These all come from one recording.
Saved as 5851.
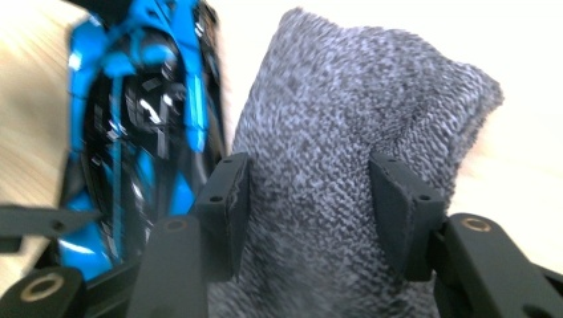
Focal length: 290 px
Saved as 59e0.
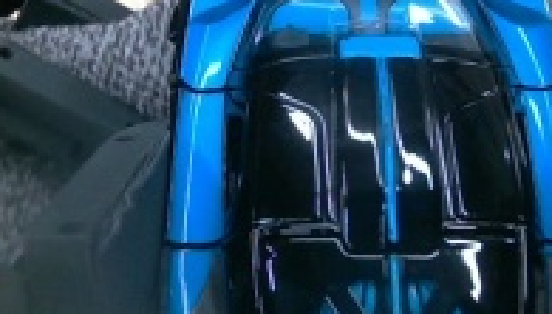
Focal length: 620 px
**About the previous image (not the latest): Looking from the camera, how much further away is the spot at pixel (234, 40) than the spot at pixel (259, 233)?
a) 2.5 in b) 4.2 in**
a

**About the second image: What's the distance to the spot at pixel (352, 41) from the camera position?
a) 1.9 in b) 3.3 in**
b

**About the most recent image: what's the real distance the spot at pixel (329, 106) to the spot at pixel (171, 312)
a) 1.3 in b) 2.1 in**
a

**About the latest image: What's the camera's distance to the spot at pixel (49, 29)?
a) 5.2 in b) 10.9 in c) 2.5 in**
a

